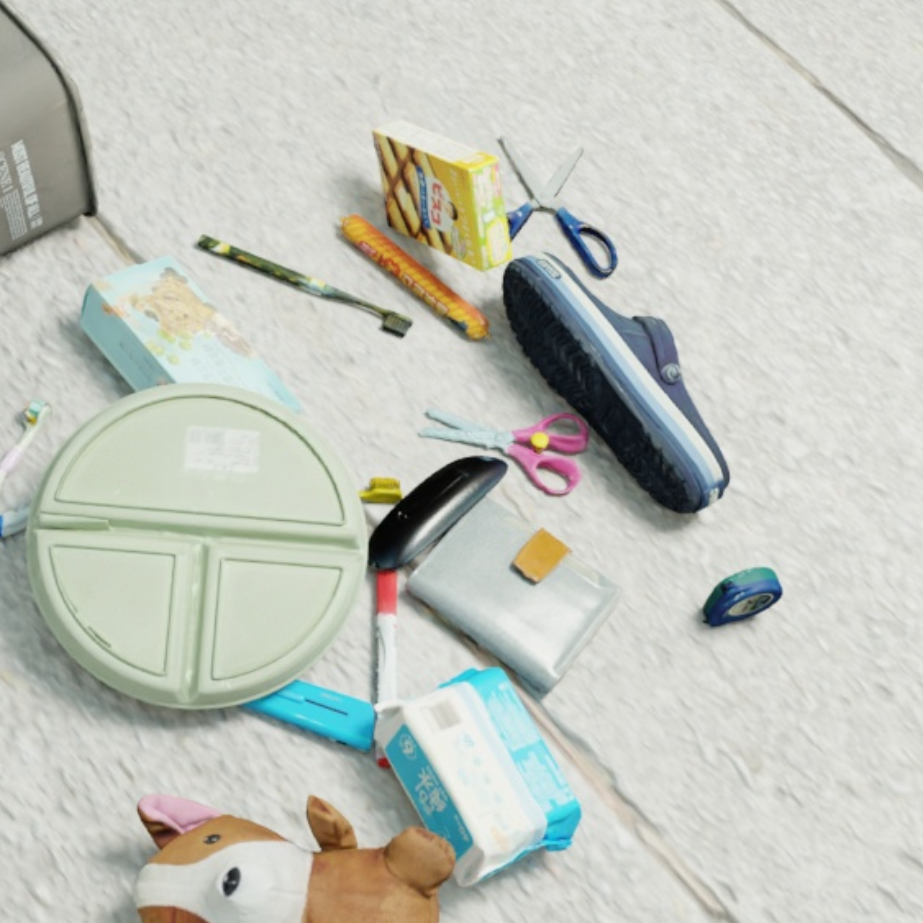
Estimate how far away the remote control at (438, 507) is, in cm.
110.9
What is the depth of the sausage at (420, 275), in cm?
122.6
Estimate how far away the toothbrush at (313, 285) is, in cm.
120.8
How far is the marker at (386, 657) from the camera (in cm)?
105.3
